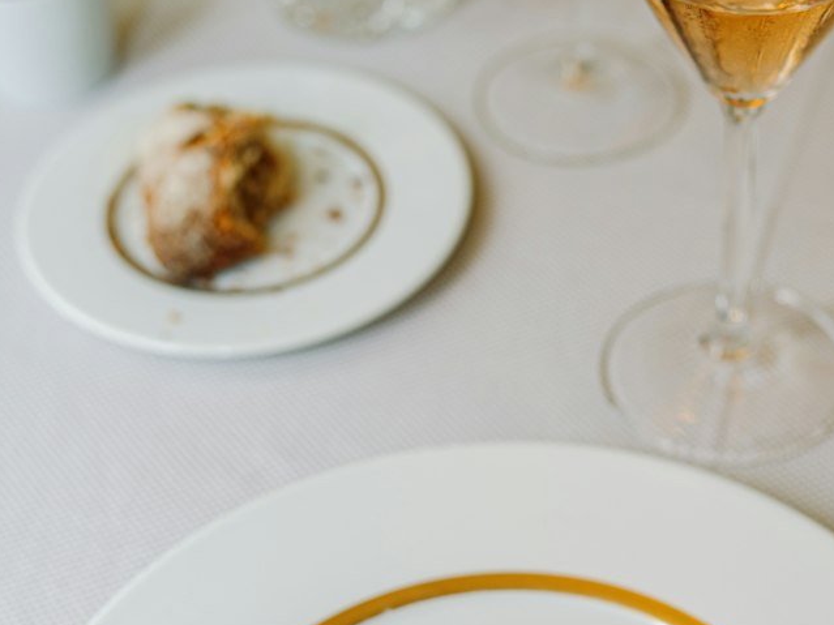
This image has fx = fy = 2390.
Estimate depth: the small white cup located at 33,0. Answer in inches. Roughly is fine.
Answer: Roughly 35in.
How long does the small white side plate located at 313,243 measure from end to end? Answer in inches. Roughly is fine.
Answer: Best guess, 6in.
what's the real distance the small white side plate located at 313,243 to the small white cup located at 33,0
Answer in inches. Roughly is fine.
Answer: Around 6in.
